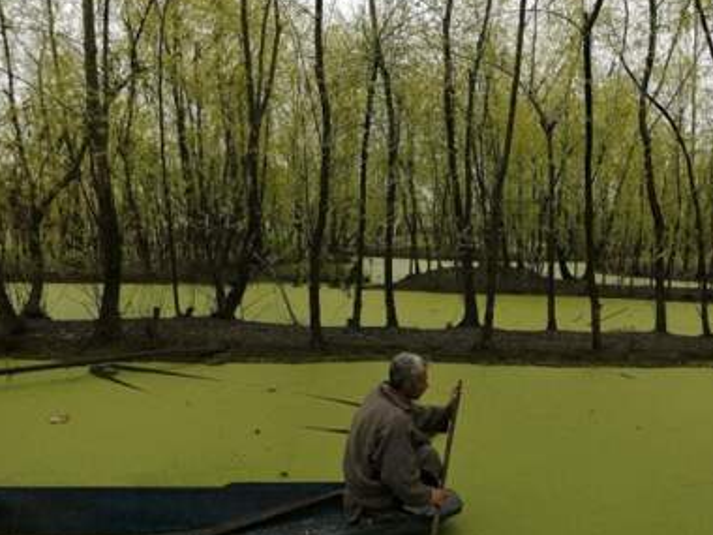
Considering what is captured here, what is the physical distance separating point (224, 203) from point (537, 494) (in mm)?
7306

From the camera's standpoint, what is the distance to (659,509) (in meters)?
2.86

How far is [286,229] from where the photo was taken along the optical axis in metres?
13.8

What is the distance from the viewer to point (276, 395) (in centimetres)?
480

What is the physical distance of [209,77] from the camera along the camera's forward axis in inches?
323

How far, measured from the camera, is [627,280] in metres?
16.3

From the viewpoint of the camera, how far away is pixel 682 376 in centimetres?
557

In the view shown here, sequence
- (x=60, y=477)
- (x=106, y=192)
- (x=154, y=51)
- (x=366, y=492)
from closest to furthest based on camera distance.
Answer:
1. (x=366, y=492)
2. (x=60, y=477)
3. (x=106, y=192)
4. (x=154, y=51)

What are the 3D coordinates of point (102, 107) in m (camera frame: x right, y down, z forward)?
(-2.22, -1.39, 5.64)

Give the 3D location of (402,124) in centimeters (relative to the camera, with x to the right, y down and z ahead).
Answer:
(70, -211, 927)

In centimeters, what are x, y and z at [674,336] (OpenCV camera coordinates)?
(381, 83, 715)

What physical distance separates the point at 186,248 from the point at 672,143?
965 cm

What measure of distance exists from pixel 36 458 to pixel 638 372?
5.01 metres

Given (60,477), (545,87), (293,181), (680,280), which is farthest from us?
(680,280)

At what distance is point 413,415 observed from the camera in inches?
96.5

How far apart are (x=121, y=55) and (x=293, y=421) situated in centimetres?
469

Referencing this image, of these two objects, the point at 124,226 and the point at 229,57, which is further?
the point at 124,226

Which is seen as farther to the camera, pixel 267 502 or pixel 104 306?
pixel 104 306

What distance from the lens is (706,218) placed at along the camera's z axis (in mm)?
13468

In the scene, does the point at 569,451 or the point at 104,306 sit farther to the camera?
the point at 104,306

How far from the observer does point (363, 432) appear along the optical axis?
233 cm

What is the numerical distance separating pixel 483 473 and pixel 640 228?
12.8 m

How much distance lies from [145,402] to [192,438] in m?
0.90
